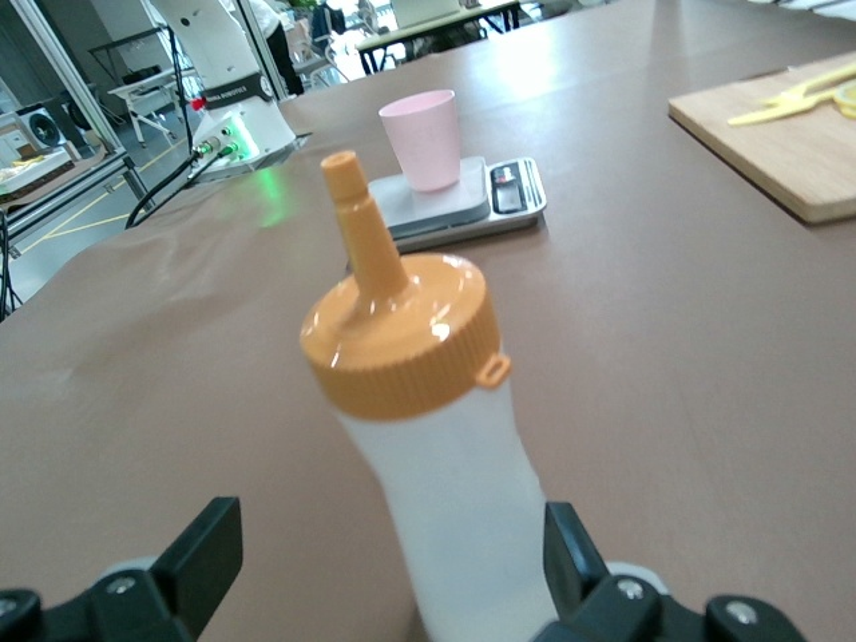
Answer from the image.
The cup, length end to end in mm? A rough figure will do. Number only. 101
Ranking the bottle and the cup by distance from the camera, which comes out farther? cup
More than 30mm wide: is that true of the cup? yes
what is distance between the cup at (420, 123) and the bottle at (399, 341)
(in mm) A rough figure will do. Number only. 412
